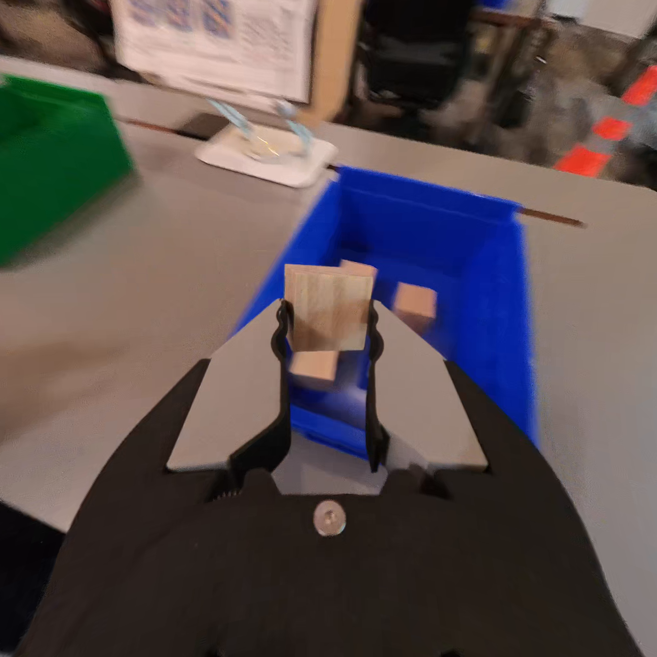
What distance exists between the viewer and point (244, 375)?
0.086 m

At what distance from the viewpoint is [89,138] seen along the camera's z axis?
40.1 centimetres

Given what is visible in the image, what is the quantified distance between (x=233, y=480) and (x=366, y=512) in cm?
3.2

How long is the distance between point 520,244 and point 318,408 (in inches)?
10.06

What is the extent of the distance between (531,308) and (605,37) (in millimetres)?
6547

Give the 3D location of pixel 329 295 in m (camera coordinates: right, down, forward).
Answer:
(0.001, -0.016, 0.130)

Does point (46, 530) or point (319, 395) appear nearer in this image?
point (319, 395)

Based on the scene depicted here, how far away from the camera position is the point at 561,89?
112.29 inches

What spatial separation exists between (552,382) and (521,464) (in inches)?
12.42

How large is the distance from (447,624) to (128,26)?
2.078ft

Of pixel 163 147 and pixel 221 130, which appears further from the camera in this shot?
pixel 221 130

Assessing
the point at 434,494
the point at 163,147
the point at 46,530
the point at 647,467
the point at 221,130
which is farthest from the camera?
the point at 221,130

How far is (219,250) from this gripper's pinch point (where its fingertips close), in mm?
300

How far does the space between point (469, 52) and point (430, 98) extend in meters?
0.278

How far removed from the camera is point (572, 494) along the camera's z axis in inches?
9.75

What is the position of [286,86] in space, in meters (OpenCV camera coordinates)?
(-0.053, -0.307, 0.349)

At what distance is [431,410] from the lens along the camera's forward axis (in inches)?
2.97

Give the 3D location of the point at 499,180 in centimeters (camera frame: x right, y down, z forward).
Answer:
(31.7, -27.4, 51.1)

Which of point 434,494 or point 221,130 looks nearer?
point 434,494

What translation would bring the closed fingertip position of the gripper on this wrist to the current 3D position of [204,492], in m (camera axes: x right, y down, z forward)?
(-0.025, 0.048, -0.096)

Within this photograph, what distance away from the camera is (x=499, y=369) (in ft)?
0.753

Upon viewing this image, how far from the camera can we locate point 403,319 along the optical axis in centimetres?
30.6

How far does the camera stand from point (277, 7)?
310mm

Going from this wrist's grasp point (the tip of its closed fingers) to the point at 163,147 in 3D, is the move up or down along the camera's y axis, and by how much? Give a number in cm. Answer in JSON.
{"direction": "up", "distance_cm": 33.2}

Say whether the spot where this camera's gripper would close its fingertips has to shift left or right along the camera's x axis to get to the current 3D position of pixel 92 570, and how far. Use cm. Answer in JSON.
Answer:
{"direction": "left", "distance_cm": 3.9}

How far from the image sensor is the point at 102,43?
2478 mm

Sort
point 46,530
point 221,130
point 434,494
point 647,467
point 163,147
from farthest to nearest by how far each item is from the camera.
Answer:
point 221,130
point 163,147
point 46,530
point 647,467
point 434,494
